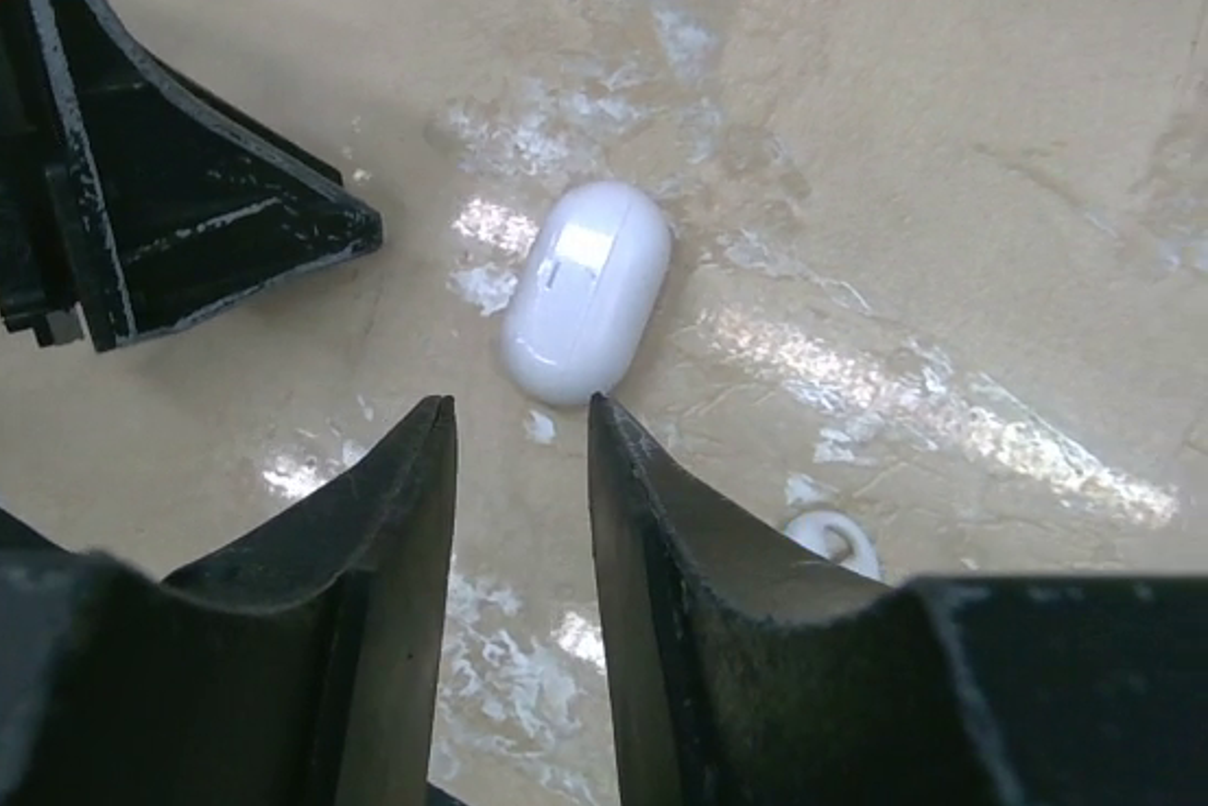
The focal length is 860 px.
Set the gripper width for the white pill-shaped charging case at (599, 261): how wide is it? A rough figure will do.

about 4 cm

